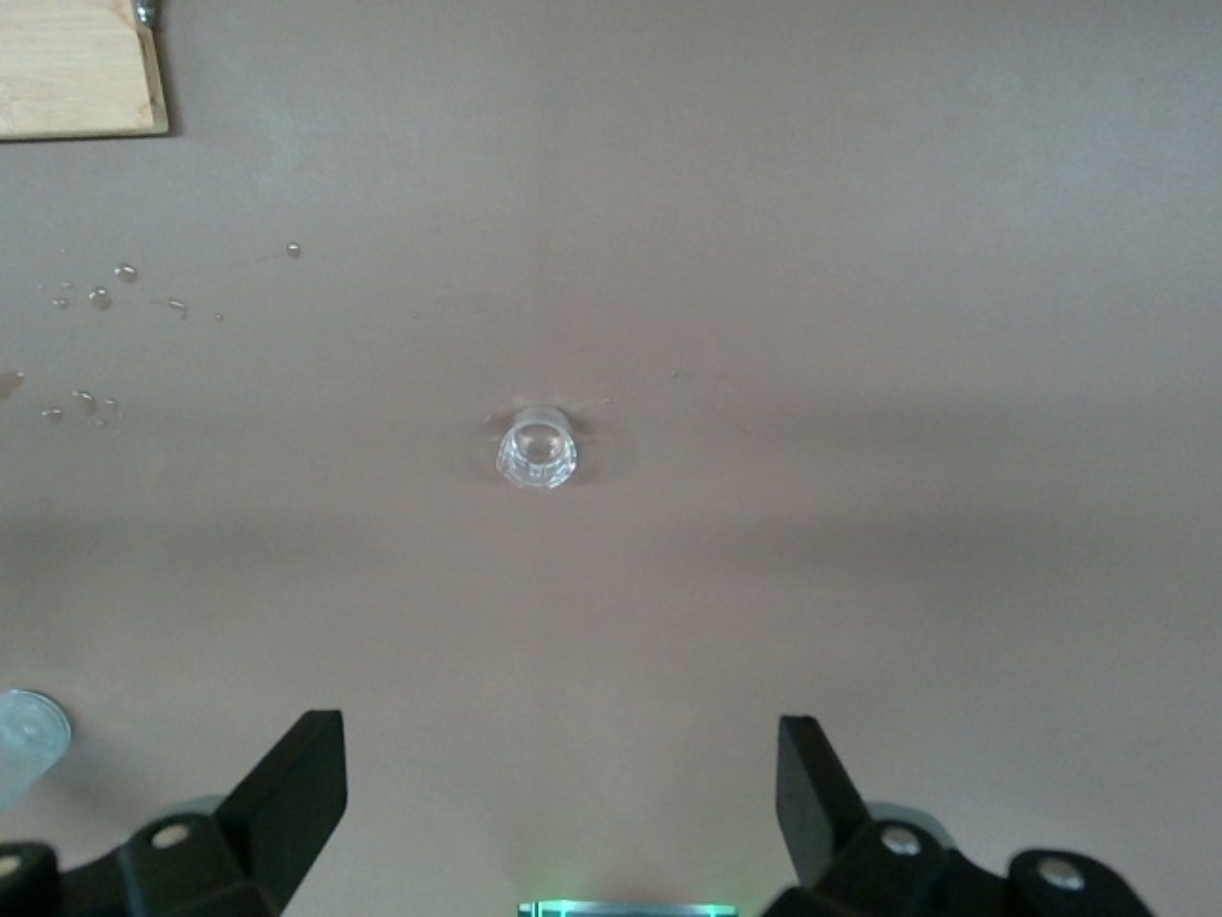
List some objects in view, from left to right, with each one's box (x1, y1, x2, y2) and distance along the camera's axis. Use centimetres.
1. wooden board: [0, 0, 168, 139], 44.9 cm
2. small clear glass: [496, 405, 577, 489], 53.7 cm

